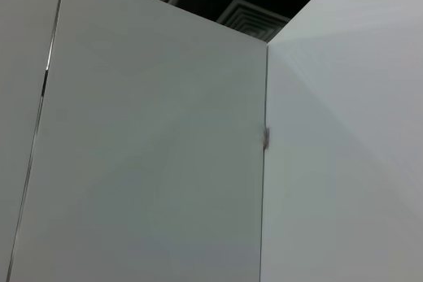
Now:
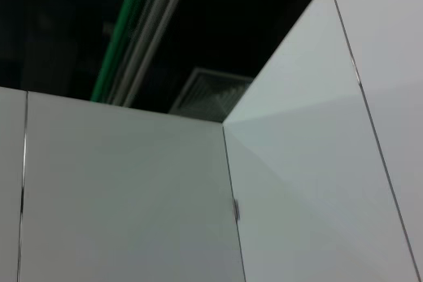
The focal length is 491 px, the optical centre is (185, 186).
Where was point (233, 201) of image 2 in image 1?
[265, 129]
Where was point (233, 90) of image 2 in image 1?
[270, 30]
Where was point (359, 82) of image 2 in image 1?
out of view
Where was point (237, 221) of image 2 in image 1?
[264, 150]
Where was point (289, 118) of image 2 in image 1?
[349, 41]
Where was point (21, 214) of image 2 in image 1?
[42, 98]
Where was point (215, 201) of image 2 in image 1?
[247, 125]
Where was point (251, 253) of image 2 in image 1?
[275, 184]
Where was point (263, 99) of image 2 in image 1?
[322, 19]
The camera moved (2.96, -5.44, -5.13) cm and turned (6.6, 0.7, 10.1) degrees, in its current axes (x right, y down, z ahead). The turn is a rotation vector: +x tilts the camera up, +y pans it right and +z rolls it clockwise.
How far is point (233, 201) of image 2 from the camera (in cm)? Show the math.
Same point in image 1: (265, 129)
Lens distortion: small
With the camera's turn undone = (265, 129) rotated by (-6.6, -0.7, -10.1) degrees = (252, 173)
Parallax in y = 173 - 201 = -28 px
Pixels from centre = 173 - 186 = -13 px
Depth = (focal length * move down - pixels from centre * move ahead) / parallax = (491 * (-5.44) - (-13) * (-5.13)) / (-28) = (-2671.04 - 66.69) / (-28) = -2737.73 / (-28) = 97.8 cm
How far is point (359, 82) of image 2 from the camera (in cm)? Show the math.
Same point in image 1: out of view, so can't triangulate
Depth ≈ 65.7 cm
